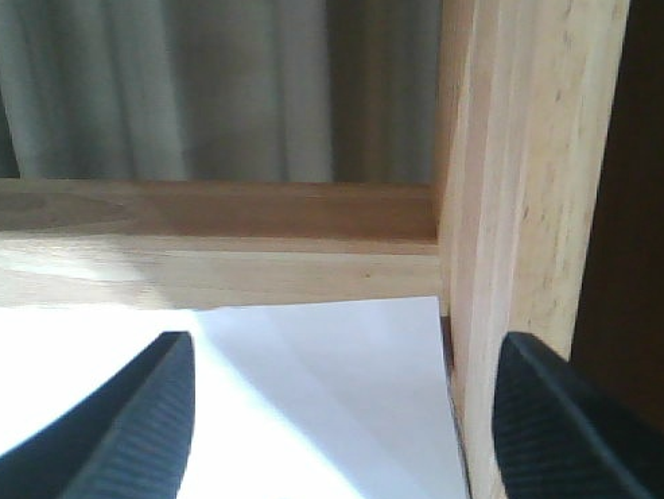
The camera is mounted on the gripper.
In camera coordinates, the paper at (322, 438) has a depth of 263 millimetres.
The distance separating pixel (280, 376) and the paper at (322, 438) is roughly 40 millimetres.
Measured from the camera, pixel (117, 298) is 356 millimetres away.
